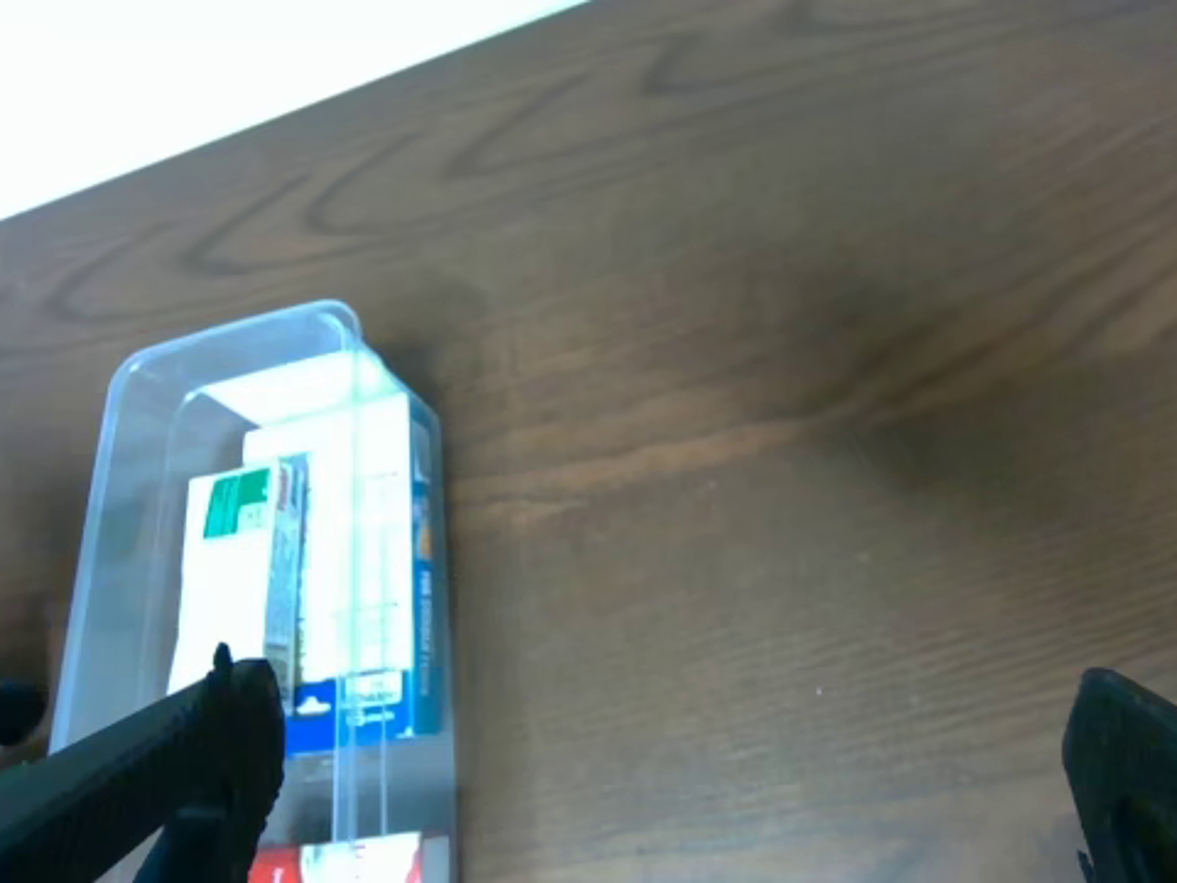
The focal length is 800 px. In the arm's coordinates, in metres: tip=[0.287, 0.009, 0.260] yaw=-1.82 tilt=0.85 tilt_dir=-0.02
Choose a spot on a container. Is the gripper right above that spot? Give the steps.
Container: pixel (273, 369)
Where the gripper would land: (832, 759)
Offset right in the image ≈ -0.254 m
Offset up in the image ≈ 0.177 m
Image right, in the arm's axes = (cos(yaw), sin(yaw)) = (cos(-1.82), sin(-1.82)) = (-0.247, -0.969)
Image up, in the arm's axes = (-sin(yaw), cos(yaw)) = (0.969, -0.247)
Move = offset right × image right + offset up × image up = -0.254 × (-0.247, -0.969) + 0.177 × (0.969, -0.247) = (0.234, 0.202) m
Goal = tip + move = (0.287, 0.009) + (0.234, 0.202) = (0.521, 0.211) m
Length of the move = √(0.234² + 0.202²) = 0.309 m
Lined up (within 0.02 m)? 0.309 ≥ 0.02, so no
